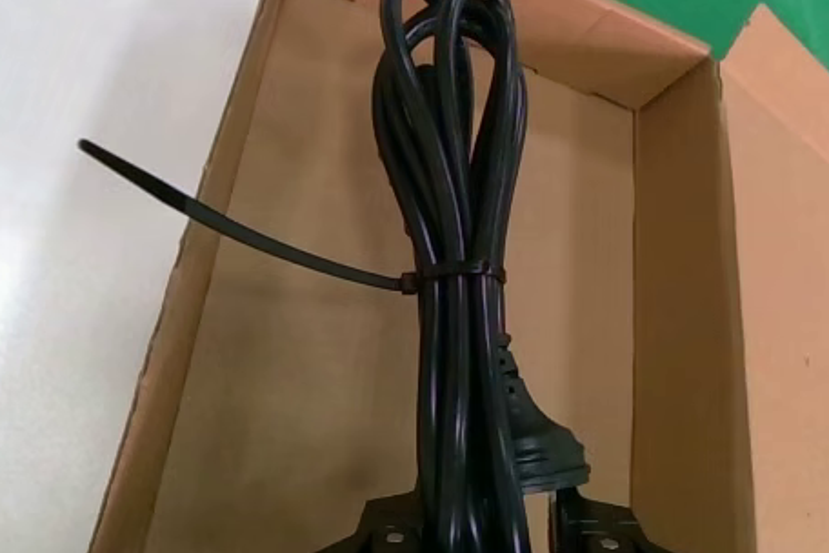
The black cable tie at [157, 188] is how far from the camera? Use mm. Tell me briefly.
Looks like 224 mm.
